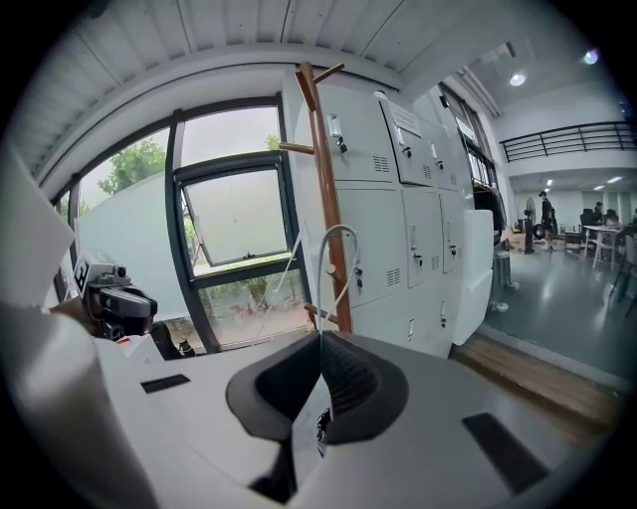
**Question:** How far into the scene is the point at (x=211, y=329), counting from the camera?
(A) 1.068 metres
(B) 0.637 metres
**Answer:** (A)

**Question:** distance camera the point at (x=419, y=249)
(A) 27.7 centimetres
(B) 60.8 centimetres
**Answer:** (B)

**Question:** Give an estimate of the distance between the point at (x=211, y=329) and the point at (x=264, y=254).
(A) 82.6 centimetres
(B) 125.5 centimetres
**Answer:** (A)

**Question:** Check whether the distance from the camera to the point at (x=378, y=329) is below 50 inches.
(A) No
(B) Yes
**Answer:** (B)

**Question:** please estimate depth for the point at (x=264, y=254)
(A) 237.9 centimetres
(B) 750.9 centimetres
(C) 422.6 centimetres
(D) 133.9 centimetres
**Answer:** (D)

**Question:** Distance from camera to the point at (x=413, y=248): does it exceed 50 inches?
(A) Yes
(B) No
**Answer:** (B)

